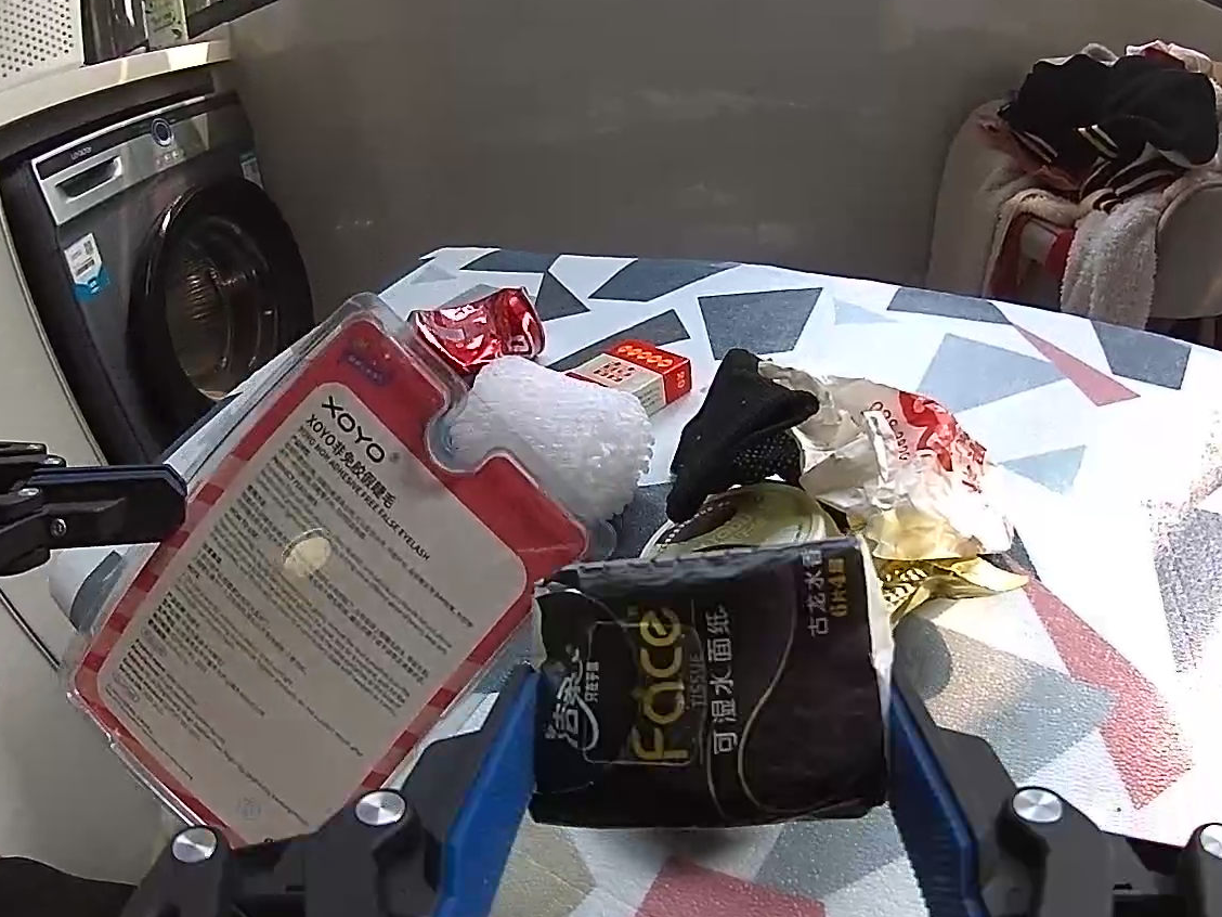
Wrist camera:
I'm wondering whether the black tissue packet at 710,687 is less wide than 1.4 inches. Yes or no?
no
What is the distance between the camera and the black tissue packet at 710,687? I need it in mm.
108 millimeters
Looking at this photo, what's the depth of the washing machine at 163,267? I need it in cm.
65.1 centimeters
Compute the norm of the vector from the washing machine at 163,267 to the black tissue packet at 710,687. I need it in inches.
39.7 inches
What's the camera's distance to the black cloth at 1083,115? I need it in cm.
81.8 centimeters
